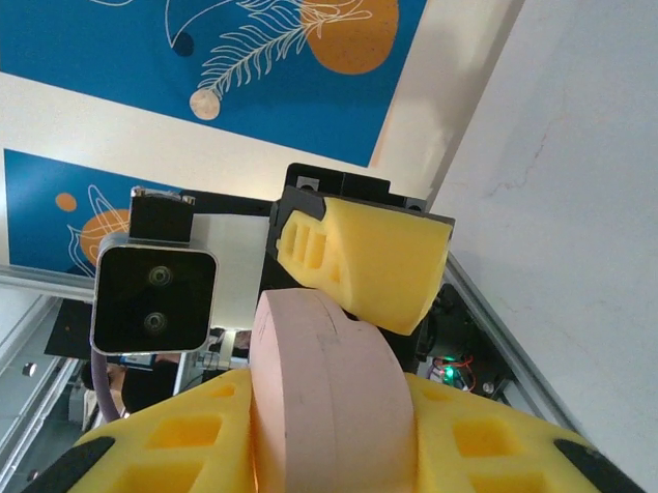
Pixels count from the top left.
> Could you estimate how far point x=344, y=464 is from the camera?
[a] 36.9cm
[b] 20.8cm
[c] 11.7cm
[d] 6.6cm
[d]
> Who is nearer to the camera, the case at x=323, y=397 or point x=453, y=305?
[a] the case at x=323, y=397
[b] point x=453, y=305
[a]
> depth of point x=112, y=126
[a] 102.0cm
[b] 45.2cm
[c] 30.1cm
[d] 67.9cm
[d]
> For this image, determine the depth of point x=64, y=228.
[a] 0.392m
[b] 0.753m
[b]
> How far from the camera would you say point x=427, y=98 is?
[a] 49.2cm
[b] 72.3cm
[b]
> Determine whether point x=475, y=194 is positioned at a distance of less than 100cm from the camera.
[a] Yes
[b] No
[a]
